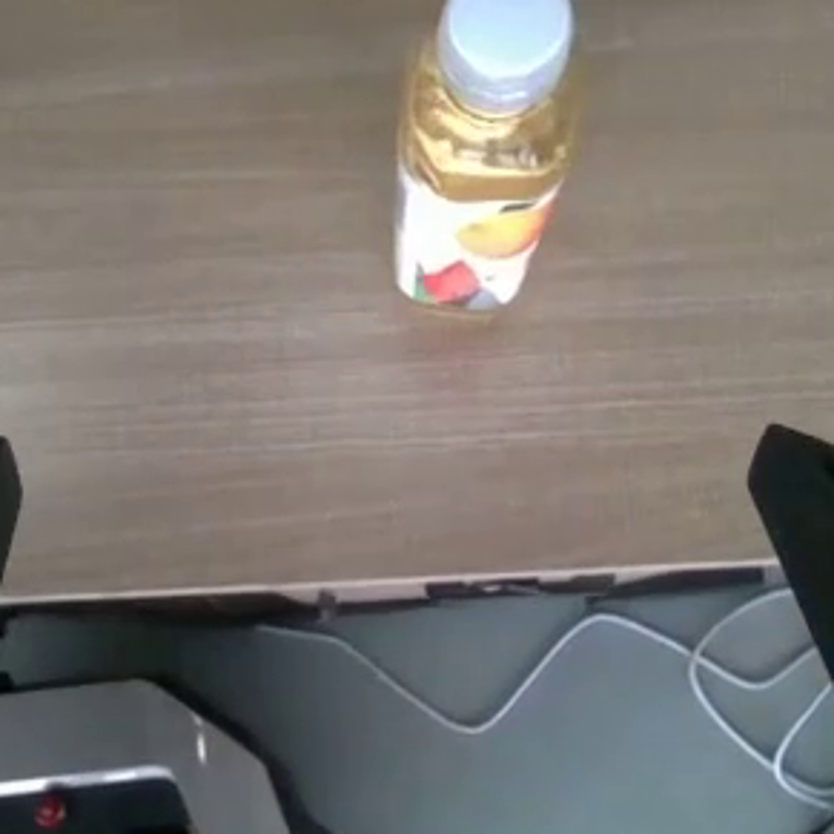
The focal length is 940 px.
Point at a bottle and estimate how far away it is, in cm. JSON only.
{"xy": [491, 90], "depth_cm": 27.3}
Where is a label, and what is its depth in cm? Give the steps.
Pixel: (465, 239)
Endpoints: (397, 234), (530, 251)
Span in the image = sqrt((530 - 397)^2 + (251 - 234)^2) = 134 px
True span ≈ 5.2 cm
Distance from the camera = focal length * true span / span in the image = 940 * 5.2 / 134 = 36.5 cm
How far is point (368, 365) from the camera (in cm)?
42.3
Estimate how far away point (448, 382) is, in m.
0.419
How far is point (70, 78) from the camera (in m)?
0.459
